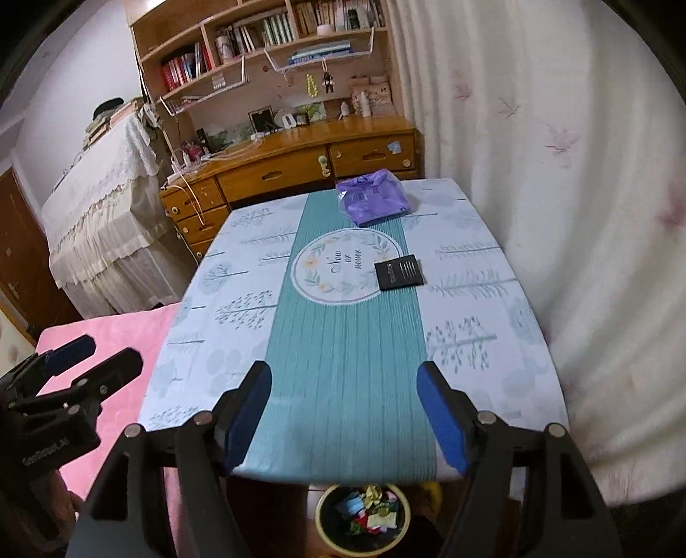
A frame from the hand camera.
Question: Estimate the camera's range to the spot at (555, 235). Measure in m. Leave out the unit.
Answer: 0.284

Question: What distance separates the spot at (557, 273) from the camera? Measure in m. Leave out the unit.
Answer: 0.303

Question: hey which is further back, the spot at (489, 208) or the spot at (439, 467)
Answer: spot at (489, 208)

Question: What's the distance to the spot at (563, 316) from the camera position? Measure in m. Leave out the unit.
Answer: 0.300

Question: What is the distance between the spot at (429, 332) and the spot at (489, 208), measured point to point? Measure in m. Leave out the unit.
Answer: 0.359

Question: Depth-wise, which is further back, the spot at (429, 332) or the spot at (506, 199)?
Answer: spot at (506, 199)

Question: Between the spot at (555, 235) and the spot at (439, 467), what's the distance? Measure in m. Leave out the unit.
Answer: 0.347

